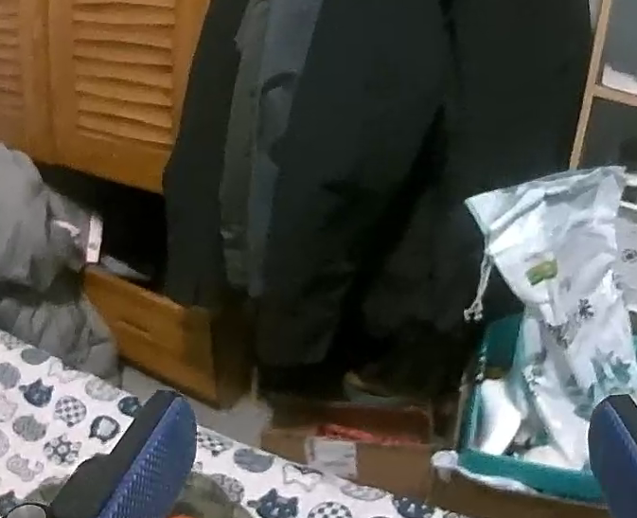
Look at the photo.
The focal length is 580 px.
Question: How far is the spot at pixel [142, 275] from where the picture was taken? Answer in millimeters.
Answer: That's 1117 millimeters.

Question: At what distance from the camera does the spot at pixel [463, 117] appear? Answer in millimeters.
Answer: Approximately 648 millimeters.

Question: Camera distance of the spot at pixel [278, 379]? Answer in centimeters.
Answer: I'd say 103.3 centimeters.

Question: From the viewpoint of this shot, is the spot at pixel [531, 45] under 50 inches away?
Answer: Yes.

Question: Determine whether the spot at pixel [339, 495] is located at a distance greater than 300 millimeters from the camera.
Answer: Yes.

